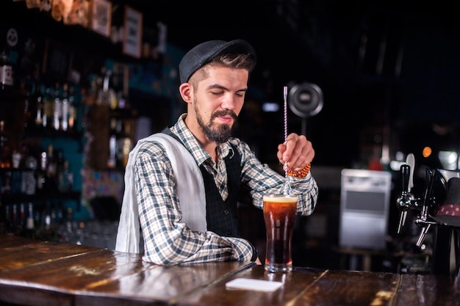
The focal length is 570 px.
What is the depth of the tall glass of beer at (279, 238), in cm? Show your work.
Endpoints: (279, 195), (279, 272)
True size ≈ 23.8 cm
Apparent size = 272 − 195 = 77 px
Depth = focal length × true size / apparent size = 570 × 23.8 / 77 = 176.2 cm
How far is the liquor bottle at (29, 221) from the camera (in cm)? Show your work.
Endpoints: (30, 202), (30, 236)
True size ≈ 22.9 cm
Apparent size = 236 − 202 = 34 px
Depth = focal length × true size / apparent size = 570 × 22.9 / 34 = 383.9 cm
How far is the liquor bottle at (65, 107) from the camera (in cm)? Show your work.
Endpoints: (65, 83), (64, 130)
True size ≈ 37.3 cm
Apparent size = √((65 − 64)² + (130 − 83)²) = 47 px
Depth = focal length × true size / apparent size = 570 × 37.3 / 47 = 452.4 cm
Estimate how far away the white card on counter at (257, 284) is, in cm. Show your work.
Endpoints: (226, 282), (280, 287)
True size ≈ 14.5 cm
Apparent size = √((280 − 226)² + (287 − 282)²) = 54 px
Depth = focal length × true size / apparent size = 570 × 14.5 / 54 = 153.1 cm
